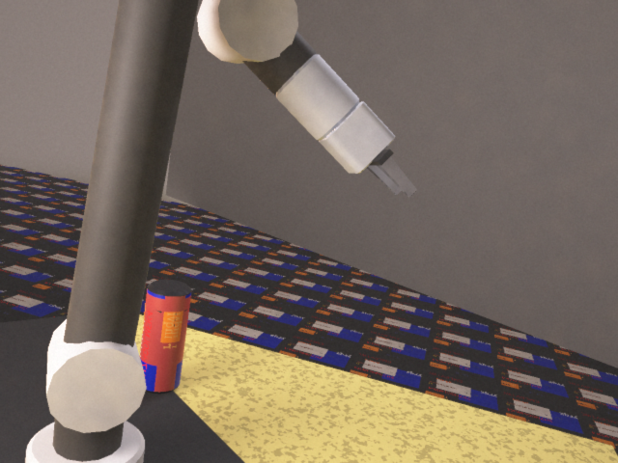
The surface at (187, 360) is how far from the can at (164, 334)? ~5.4in
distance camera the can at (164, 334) ~26.0in
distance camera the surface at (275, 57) ~20.6in
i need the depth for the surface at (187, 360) ~30.9in
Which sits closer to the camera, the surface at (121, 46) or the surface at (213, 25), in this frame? the surface at (121, 46)
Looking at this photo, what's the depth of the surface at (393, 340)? ~111.6in
